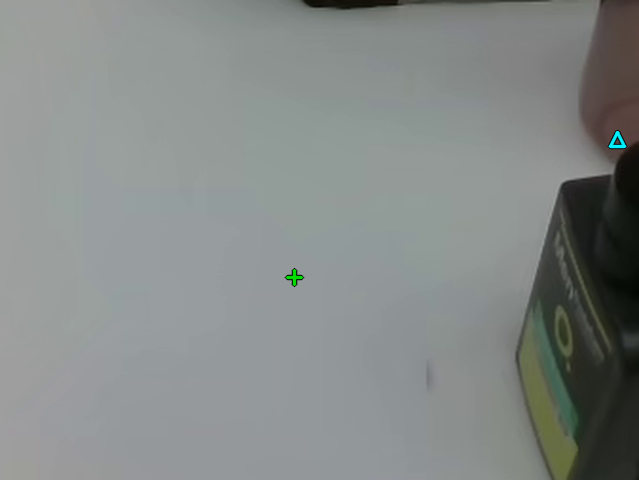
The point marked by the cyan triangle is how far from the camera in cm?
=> 48.1
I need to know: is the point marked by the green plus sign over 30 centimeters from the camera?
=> yes
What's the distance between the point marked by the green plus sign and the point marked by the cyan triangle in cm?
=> 14.6
